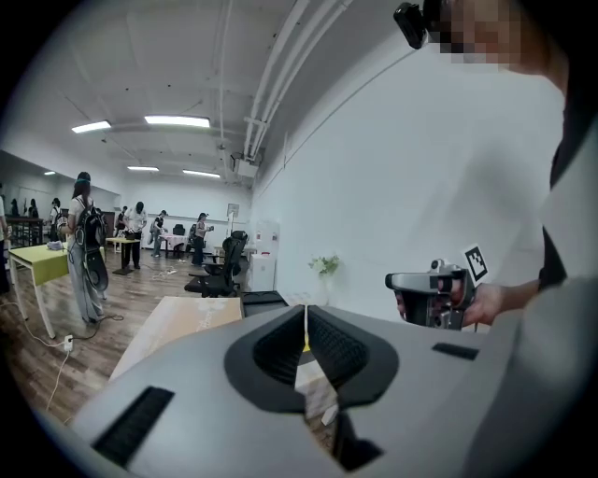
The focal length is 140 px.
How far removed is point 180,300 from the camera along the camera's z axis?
57.7 cm

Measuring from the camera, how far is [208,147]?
127.26 inches

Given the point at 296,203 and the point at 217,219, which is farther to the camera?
the point at 217,219

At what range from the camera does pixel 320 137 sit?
1.056 meters

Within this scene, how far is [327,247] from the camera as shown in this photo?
89.7 cm

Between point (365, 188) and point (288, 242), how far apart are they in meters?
1.018

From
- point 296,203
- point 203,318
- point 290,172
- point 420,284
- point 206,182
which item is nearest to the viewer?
point 420,284

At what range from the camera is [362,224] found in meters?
0.664

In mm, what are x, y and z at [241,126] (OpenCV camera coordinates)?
(-1367, -2585, 2604)

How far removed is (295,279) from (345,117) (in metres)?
1.368

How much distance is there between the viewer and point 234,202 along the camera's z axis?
5425 mm

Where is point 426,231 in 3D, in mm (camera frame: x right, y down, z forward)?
(434, -25, 393)

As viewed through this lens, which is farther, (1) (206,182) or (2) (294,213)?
(1) (206,182)

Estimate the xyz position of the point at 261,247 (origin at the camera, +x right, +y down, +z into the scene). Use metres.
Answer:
(-0.511, 0.122, 1.773)

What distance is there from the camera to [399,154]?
479 millimetres

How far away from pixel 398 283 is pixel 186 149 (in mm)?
5391

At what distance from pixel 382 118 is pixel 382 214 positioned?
0.517m

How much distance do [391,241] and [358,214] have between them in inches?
9.16

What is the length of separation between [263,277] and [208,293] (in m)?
0.701

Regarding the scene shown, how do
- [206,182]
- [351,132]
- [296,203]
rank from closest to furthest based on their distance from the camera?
[351,132]
[296,203]
[206,182]

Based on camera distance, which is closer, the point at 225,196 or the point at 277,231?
the point at 277,231

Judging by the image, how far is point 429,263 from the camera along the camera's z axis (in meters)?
0.375

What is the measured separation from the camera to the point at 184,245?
171.25 inches
